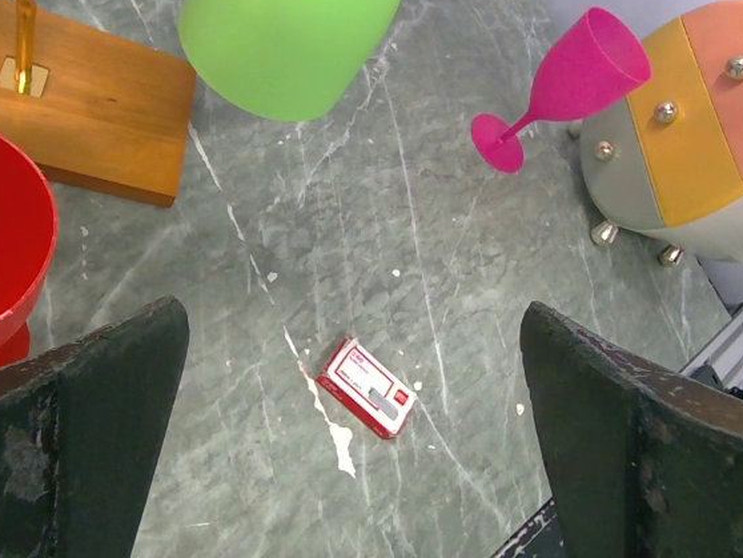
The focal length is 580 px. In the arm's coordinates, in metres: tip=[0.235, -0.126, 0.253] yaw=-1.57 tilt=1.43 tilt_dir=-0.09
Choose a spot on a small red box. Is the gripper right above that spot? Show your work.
Small red box: pixel (354, 377)
Going straight down, the gripper lands at: (149, 451)
Offset right in the image: about 0.126 m
Offset up in the image: about 0.061 m
Image right, in the arm's axes = (cos(yaw), sin(yaw)) = (cos(-1.57), sin(-1.57)) = (0.001, -1.000)
Image up, in the arm's axes = (-sin(yaw), cos(yaw)) = (1.000, 0.001)
Move = offset right * image right + offset up * image up = 0.126 * (0.001, -1.000) + 0.061 * (1.000, 0.001) = (0.061, -0.126) m
New position = tip + move = (0.235, -0.126) + (0.061, -0.126) = (0.296, -0.252) m
Distance to move = sqrt(0.061^2 + (-0.126)^2) = 0.140 m
Lined up (within 0.02 m)? 0.140 >= 0.02, so no
